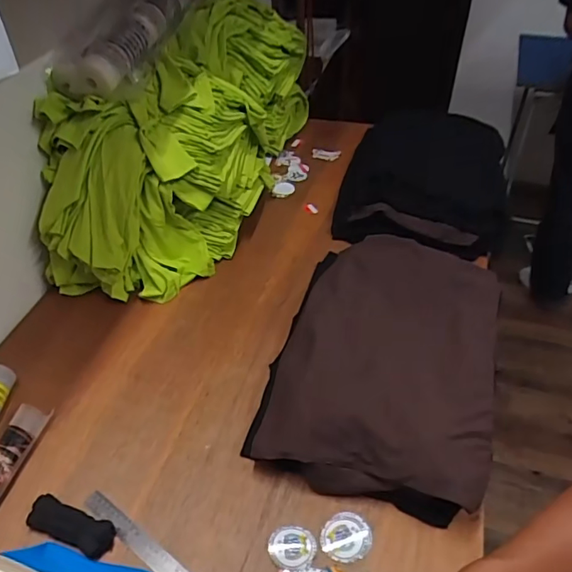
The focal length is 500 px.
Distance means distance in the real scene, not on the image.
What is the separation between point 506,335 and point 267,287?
51.44 inches

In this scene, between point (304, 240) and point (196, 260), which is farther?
point (304, 240)

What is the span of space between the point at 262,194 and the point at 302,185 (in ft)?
0.505

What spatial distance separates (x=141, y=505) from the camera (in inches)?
28.38

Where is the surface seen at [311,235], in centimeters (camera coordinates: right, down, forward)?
(6.0, -12.1, 120.2)

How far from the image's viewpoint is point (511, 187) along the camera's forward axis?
2.291m

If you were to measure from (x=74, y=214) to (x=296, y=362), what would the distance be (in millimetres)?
510

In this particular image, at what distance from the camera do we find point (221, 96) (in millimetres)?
1034

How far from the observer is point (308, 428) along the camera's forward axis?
0.703 m

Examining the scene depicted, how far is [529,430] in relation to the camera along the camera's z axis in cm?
170.7

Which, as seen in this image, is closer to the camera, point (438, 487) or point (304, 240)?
point (438, 487)

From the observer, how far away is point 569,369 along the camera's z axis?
1.882 m

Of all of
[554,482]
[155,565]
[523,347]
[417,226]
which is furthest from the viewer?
[523,347]

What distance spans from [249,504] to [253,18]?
1.113 m

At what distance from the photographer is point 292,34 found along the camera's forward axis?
4.220 ft

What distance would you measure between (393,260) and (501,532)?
913 mm

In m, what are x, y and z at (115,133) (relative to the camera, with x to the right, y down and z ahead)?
(-0.325, -0.290, 0.945)

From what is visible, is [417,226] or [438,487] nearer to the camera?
[438,487]

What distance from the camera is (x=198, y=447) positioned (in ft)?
2.578

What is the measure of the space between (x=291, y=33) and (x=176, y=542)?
1.175 metres

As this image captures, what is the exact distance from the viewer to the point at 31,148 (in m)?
0.941

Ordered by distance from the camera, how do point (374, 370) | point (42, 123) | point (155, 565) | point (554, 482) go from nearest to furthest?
point (155, 565)
point (374, 370)
point (42, 123)
point (554, 482)

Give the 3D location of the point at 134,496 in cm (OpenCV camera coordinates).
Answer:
(-22.9, 31.7, 73.2)
